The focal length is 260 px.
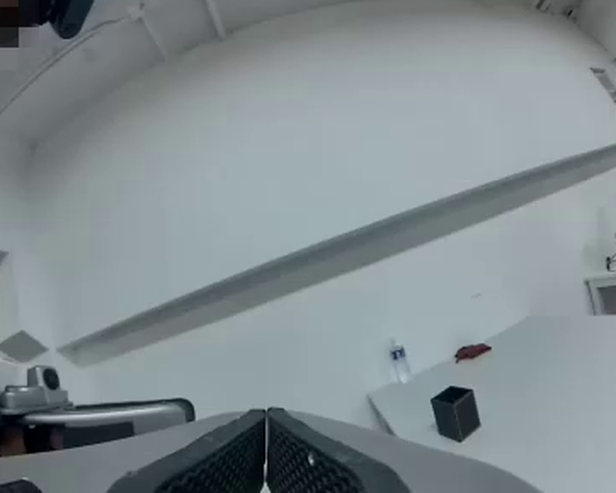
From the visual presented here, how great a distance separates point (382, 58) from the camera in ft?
4.469

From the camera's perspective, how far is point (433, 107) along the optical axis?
1279mm

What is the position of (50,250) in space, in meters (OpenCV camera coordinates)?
(-1.533, -0.030, 1.085)

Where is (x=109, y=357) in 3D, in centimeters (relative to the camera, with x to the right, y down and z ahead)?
(-109.1, 60.5, 107.3)

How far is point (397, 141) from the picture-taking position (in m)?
1.215

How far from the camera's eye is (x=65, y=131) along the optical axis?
129.7 centimetres

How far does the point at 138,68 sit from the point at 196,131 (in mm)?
822

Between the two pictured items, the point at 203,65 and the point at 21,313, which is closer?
the point at 21,313

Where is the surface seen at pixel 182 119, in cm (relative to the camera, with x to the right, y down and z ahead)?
(-65.1, -71.7, 125.1)

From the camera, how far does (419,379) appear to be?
105.0cm

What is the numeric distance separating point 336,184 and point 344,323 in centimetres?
63.0

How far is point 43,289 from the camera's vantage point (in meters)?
1.028

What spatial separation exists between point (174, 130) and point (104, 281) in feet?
2.941

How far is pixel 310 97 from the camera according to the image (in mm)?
1273

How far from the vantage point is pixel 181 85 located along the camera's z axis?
1318mm

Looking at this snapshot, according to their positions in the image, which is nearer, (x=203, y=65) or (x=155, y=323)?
(x=155, y=323)

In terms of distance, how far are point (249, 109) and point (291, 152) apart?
1.163 feet

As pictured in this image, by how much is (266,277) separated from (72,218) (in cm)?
122.0

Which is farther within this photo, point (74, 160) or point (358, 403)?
point (74, 160)

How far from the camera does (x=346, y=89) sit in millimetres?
1291

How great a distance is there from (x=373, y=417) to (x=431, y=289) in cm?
67.3
